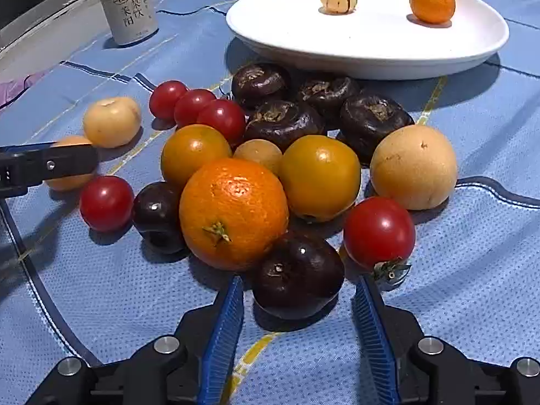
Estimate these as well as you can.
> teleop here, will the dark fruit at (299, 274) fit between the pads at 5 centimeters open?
yes
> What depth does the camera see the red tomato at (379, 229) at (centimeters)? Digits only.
12.3
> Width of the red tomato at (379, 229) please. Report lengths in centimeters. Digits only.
2.8
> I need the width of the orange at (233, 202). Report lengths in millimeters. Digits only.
41
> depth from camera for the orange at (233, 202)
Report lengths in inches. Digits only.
4.8
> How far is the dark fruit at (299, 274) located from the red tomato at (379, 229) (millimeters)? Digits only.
35
